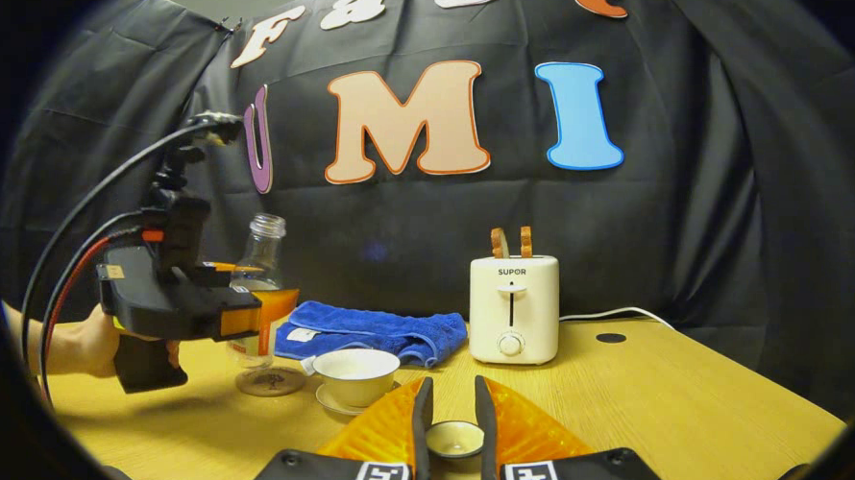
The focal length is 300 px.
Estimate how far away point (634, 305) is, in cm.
58.5
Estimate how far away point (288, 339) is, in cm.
45.8
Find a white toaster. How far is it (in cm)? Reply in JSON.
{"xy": [514, 283], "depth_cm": 40.4}
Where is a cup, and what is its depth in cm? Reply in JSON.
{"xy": [355, 370], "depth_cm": 29.9}
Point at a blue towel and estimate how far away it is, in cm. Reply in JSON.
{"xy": [420, 338], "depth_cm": 44.7}
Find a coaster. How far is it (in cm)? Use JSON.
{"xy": [275, 381], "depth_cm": 31.1}
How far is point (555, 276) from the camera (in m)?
0.40
